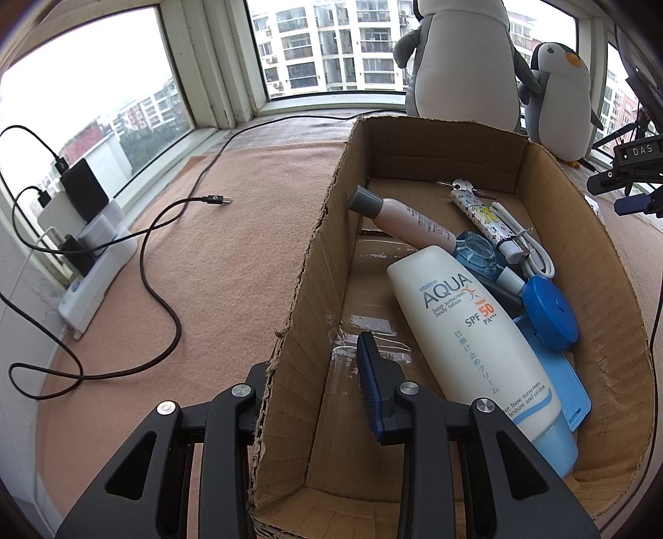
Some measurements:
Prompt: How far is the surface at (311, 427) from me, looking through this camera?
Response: 9.9 cm

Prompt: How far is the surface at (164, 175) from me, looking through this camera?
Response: 31.6 cm

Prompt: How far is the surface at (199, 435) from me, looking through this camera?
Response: 6.2 cm

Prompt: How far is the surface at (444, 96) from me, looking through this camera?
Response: 24.3 cm

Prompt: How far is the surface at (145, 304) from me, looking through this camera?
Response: 17.3 cm

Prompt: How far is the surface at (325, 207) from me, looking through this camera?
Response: 11.2 cm

